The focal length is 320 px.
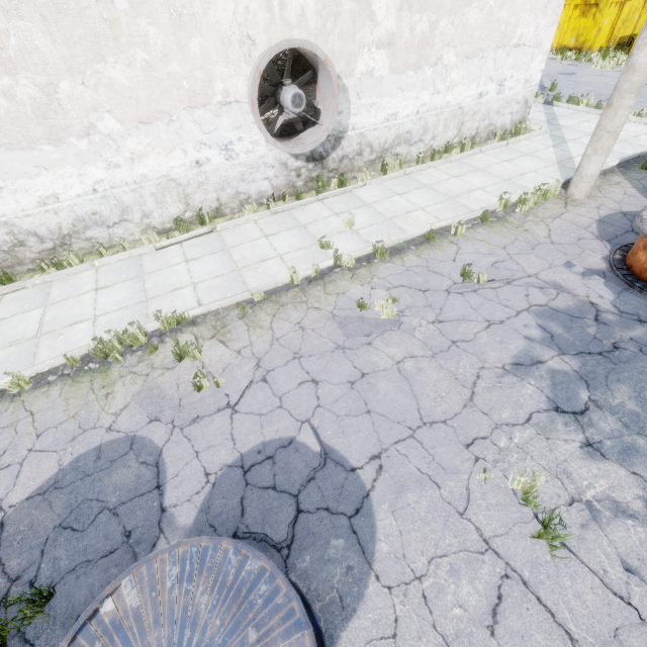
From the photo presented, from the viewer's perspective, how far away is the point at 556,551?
329 centimetres

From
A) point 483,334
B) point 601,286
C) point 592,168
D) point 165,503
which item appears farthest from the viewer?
point 592,168

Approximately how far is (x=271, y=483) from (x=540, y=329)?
484 cm

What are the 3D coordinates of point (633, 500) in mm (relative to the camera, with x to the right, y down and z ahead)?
(3418, 1957, 3568)

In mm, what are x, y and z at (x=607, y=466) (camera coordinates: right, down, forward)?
(3357, 1694, 3830)

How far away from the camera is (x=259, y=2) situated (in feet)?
21.9

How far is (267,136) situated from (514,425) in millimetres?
7787

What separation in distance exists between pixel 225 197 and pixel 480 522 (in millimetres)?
8866

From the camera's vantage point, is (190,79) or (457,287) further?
(190,79)

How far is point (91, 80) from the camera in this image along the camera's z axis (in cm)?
634

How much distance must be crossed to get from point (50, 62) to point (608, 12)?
28777 millimetres

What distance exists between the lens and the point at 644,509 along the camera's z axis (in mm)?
3508

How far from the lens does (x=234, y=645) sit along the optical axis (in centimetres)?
239

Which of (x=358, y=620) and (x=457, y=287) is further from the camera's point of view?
(x=457, y=287)

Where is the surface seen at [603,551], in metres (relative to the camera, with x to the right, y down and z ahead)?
(2.81, 2.29, 3.26)

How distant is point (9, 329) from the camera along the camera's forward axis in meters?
6.47

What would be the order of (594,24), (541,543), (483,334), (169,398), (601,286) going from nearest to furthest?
1. (541,543)
2. (169,398)
3. (483,334)
4. (601,286)
5. (594,24)

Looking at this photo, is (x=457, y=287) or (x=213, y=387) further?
(x=457, y=287)

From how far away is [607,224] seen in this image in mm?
7293

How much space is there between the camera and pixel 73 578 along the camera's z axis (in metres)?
3.50

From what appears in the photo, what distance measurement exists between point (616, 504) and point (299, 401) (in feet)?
12.7

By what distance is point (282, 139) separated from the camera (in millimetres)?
8711

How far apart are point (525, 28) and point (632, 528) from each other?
41.8 ft
